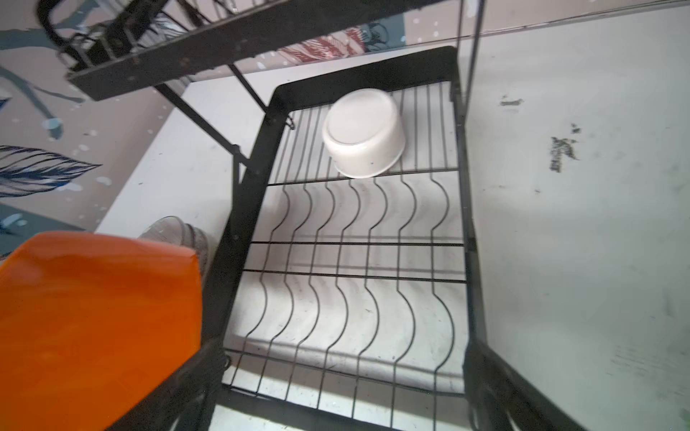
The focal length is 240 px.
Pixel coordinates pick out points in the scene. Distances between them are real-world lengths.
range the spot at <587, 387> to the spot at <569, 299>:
6.6 centimetres
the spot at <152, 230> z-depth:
32.9 centimetres
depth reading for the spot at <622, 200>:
24.5 centimetres
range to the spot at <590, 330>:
21.3 centimetres
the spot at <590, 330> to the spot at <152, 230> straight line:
49.6 centimetres
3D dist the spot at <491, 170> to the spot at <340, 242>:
20.5 centimetres
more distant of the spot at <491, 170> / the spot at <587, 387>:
The spot at <491, 170>
